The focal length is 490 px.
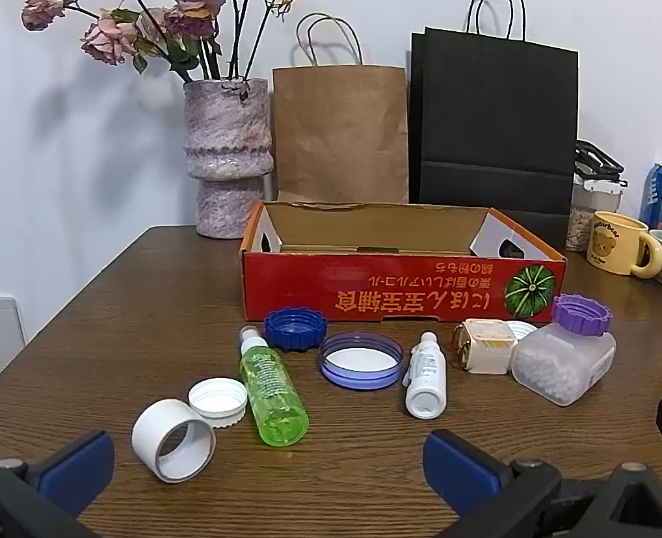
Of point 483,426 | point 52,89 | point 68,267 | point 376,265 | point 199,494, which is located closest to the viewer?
point 199,494

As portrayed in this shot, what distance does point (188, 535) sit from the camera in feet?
0.723

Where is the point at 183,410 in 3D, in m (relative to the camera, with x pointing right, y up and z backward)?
(-0.083, -0.080, -0.259)

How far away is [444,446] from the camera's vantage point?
12.5 cm

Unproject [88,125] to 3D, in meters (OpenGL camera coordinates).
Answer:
(-0.423, 0.266, -0.763)

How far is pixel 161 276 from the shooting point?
574 millimetres

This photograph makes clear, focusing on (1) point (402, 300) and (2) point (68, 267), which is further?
(2) point (68, 267)

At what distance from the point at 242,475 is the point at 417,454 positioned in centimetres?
11.2

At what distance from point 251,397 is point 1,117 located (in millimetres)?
810

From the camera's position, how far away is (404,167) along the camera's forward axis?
73.6 cm

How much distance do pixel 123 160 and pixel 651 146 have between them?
39.53 inches

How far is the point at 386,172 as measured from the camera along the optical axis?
0.732 metres

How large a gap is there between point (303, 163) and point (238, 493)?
57.1cm

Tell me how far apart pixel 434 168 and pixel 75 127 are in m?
0.618

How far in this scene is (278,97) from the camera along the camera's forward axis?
2.395 feet

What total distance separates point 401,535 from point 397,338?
22.9 centimetres

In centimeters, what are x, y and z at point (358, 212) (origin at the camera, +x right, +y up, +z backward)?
(3.8, 7.8, -66.5)

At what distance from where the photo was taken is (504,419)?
0.329 meters

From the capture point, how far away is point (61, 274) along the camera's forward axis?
857 millimetres

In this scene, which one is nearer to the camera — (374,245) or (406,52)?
(374,245)

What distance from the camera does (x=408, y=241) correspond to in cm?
68.3

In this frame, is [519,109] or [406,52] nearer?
[519,109]

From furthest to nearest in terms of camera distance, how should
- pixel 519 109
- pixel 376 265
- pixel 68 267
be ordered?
pixel 68 267 → pixel 519 109 → pixel 376 265
